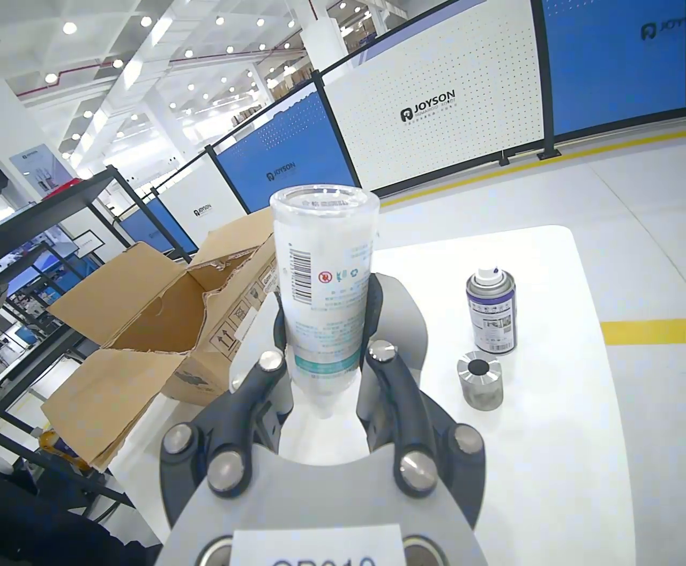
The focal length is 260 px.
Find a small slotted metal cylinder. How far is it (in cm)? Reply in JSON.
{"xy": [479, 370], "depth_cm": 24.4}
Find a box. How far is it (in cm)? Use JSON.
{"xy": [168, 325], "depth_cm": 54.4}
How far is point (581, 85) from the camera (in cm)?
154.9
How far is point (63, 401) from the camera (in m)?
0.319
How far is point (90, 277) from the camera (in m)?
0.491
